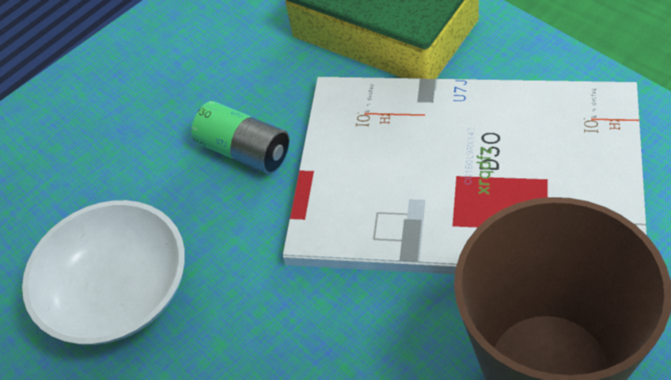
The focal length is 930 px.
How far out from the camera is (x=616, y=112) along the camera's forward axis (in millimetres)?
508

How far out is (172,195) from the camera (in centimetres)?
52.4

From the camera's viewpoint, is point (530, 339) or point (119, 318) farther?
point (119, 318)

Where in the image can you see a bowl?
(104, 272)

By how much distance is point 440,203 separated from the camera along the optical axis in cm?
48.7

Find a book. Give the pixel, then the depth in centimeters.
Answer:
[453,164], 50.1 centimeters

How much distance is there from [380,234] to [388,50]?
0.119m

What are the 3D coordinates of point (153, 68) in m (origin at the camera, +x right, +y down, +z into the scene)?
(-0.114, -0.076, 0.585)

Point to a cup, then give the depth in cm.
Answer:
[561,292], 43.3 cm

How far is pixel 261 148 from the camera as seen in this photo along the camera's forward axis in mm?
506

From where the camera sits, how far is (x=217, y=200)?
0.518 meters

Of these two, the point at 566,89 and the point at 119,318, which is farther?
the point at 566,89

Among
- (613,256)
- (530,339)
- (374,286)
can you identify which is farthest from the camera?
(374,286)

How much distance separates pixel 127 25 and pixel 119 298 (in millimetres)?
209

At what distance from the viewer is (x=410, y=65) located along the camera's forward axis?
21.19 inches

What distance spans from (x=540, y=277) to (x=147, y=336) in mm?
198

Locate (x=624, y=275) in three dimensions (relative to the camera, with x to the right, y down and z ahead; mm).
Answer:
(123, 36, 397)

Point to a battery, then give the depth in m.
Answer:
(240, 137), 0.511 m

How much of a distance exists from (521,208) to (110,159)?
261 millimetres

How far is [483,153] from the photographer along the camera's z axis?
1.651 ft

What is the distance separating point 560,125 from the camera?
0.508 metres
